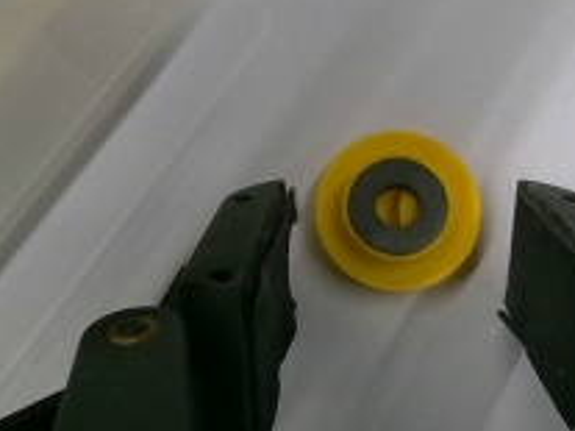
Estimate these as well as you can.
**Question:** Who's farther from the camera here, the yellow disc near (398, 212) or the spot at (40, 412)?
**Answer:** the yellow disc near (398, 212)

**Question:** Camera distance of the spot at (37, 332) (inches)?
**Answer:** roughly 4.5 inches

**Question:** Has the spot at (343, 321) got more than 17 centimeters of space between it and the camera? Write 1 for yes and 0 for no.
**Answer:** 0

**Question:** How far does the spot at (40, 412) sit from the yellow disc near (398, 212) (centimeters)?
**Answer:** roughly 6.6 centimeters

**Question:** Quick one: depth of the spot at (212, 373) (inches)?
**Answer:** roughly 3.0 inches

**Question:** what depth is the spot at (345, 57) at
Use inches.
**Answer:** roughly 4.9 inches

